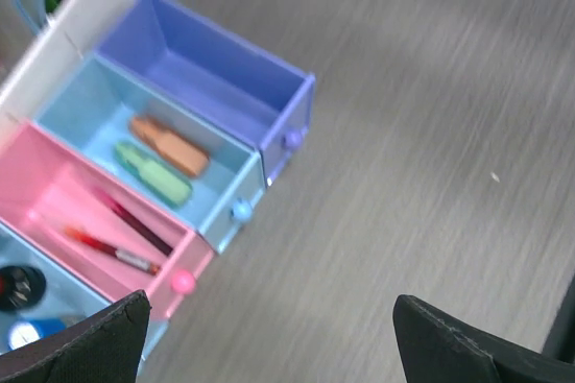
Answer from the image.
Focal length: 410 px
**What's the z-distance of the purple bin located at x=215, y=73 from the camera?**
~393 mm.

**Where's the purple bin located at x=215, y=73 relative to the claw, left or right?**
Left.

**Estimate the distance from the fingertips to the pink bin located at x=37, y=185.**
~310 mm.

